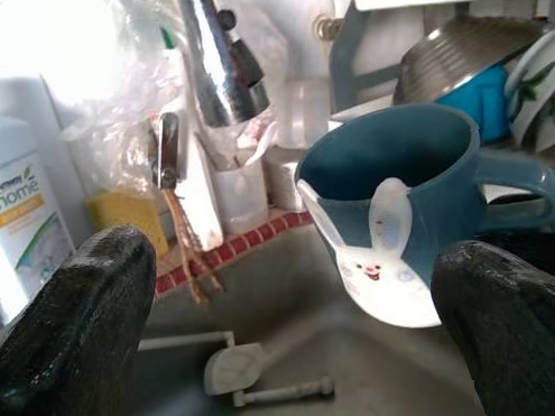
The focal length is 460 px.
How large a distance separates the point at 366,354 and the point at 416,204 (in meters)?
0.412

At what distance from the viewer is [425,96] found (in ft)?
1.698

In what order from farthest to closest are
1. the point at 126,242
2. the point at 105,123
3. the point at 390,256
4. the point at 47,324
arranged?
the point at 105,123, the point at 390,256, the point at 126,242, the point at 47,324

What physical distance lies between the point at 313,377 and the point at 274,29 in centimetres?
38.4

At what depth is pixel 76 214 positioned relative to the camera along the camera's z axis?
47.0 centimetres

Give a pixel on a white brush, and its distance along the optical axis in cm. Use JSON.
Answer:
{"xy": [238, 366], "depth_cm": 50.7}

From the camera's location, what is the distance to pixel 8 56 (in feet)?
1.328

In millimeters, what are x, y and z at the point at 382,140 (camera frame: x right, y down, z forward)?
(57, -36, 247)

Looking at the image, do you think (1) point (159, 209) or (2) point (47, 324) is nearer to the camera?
(2) point (47, 324)

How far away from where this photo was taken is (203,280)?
49.1 centimetres

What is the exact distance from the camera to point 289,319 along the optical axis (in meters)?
0.578

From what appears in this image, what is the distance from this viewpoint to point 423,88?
526mm

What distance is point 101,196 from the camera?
45.3 centimetres

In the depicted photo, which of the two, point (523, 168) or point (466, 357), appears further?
point (523, 168)

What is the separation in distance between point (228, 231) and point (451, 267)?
1.472ft

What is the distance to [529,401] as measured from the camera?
0.235 ft

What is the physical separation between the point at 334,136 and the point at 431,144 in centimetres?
5.0

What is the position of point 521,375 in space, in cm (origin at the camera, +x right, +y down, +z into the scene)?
(4.0, 2.7, 7.3)
